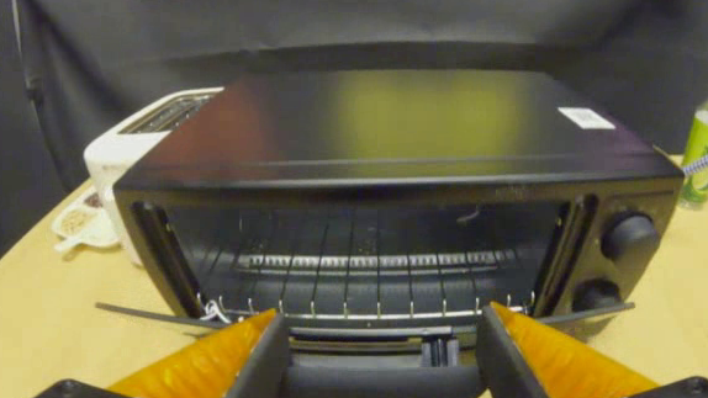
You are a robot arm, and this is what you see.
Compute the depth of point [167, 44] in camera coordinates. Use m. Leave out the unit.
0.623
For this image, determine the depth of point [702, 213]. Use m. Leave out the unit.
0.369
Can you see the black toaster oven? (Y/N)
Y
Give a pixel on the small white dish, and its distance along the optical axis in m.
[80, 221], 0.419 m
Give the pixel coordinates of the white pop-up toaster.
[137, 142]
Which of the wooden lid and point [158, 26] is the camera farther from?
not found
